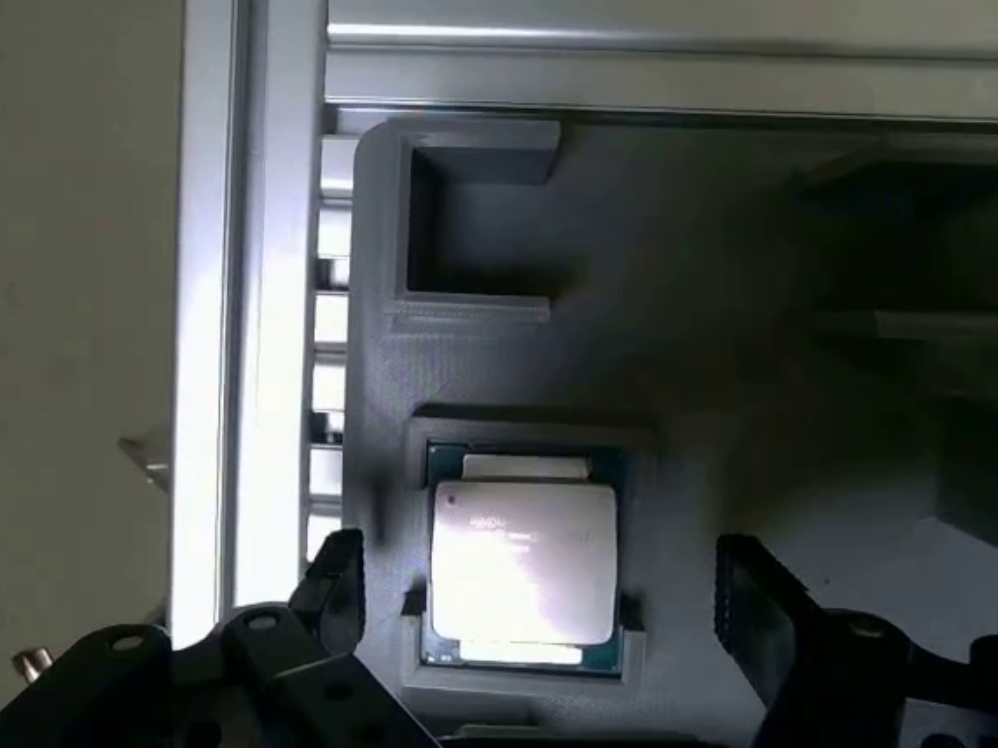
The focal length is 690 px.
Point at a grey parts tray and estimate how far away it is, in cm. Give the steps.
Position in the image: (591, 283)
Edges: (347, 427), (938, 435)
Size in the image = sqrt((938 - 347)**2 + (435 - 427)**2) = 591 px
True size ~ 14.1 cm
Depth = focal length * true size / size in the image = 690 * 14.1 / 591 = 16.5 cm
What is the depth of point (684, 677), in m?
0.168
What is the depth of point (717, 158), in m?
0.162
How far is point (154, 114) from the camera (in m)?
0.982
